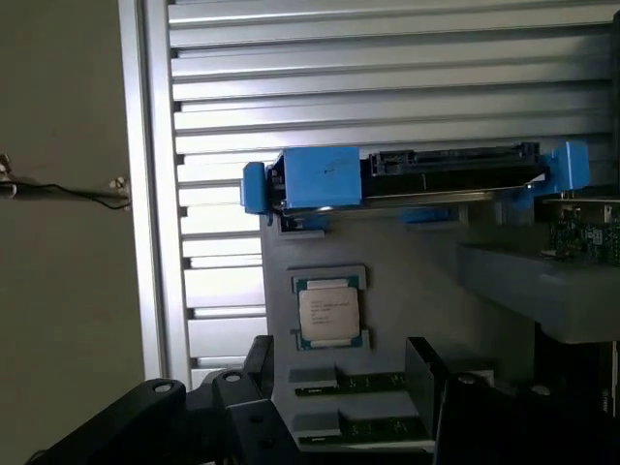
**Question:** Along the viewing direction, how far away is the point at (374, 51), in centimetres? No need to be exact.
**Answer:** It's 28 cm away.

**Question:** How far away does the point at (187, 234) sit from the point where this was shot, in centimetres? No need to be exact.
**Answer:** Approximately 29 cm.

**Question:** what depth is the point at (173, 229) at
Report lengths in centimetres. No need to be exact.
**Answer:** It's roughly 29 cm from the lens.

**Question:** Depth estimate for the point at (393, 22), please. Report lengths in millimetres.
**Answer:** Somewhere near 279 mm.

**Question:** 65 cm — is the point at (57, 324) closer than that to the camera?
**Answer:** no

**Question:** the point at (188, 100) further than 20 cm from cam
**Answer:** yes

